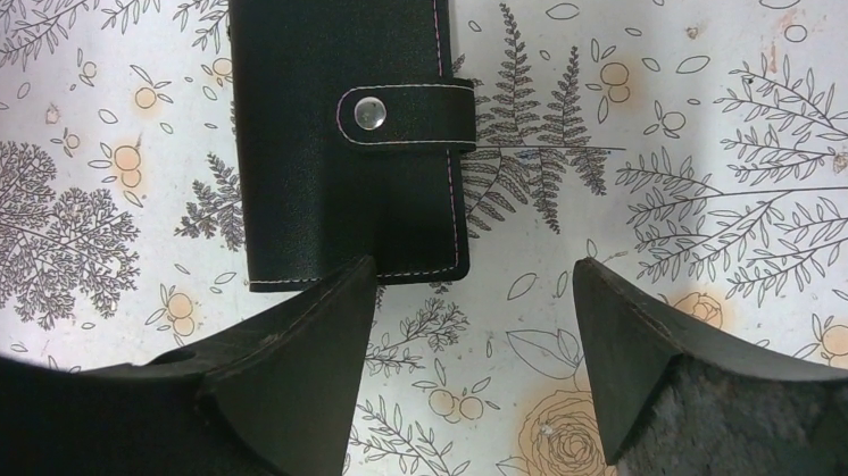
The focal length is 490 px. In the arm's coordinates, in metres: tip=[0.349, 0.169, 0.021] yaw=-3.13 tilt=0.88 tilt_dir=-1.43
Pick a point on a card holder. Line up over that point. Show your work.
Card holder: pixel (356, 107)
Spot straight below the gripper: (482, 263)
Offset right in the picture ≈ -0.033 m
Offset up in the picture ≈ 0.048 m
Picture right, in the arm's axes = (cos(yaw), sin(yaw)) = (cos(-3.13), sin(-3.13)) = (-1.000, -0.012)
Picture up, in the arm's axes = (-sin(yaw), cos(yaw)) = (0.012, -1.000)
Move = offset right × picture right + offset up × picture up = -0.033 × (-1.000, -0.012) + 0.048 × (0.012, -1.000) = (0.034, -0.048) m
Goal = tip + move = (0.349, 0.169) + (0.034, -0.048) = (0.383, 0.121) m
Length of the move = √(0.034² + (-0.048)²) = 0.059 m
Already lined up (within 0.02 m)? 0.059 ≥ 0.02, so no
